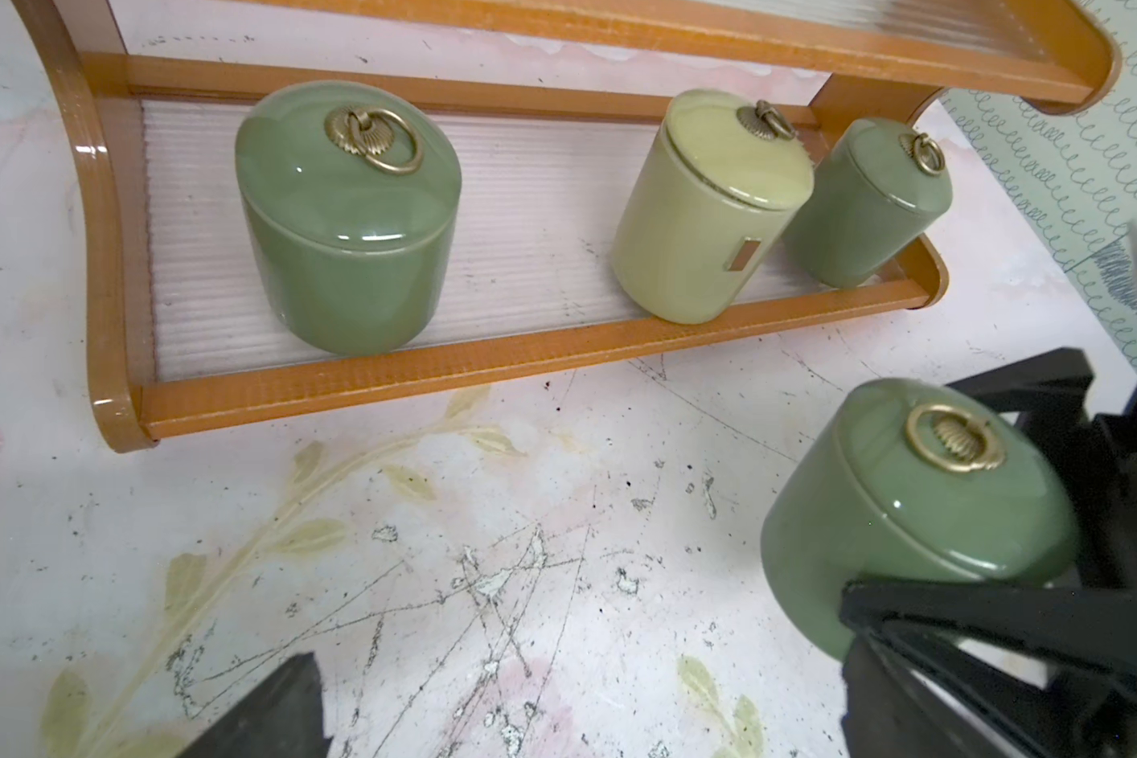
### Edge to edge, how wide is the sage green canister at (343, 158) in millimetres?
72

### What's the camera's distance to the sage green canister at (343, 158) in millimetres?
178

